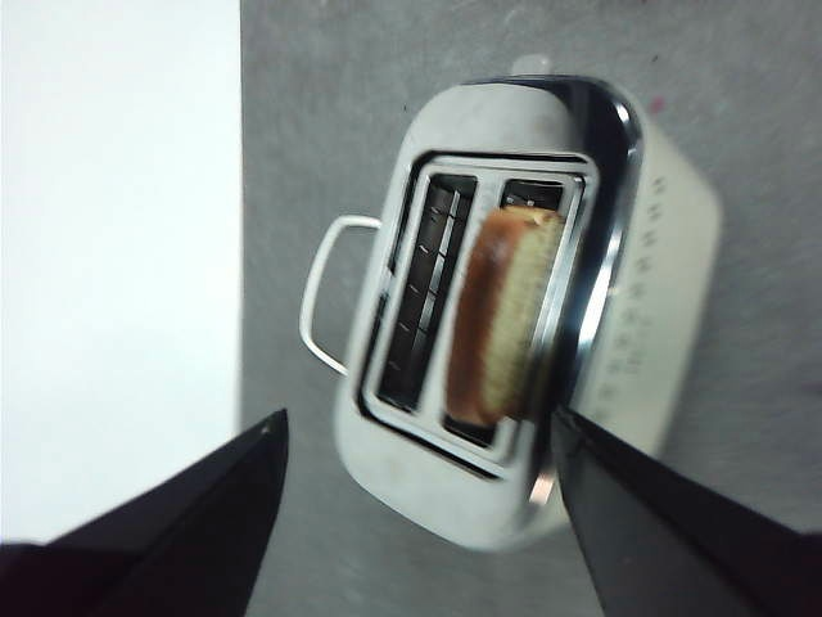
Would you mind estimating how wide the bread is, in inches? Reply in plain English.

The width of the bread is 1.6 inches.

real length of the bread, in inches? Reply in plain English.

A ruler laid along the bread would read about 4.2 inches.

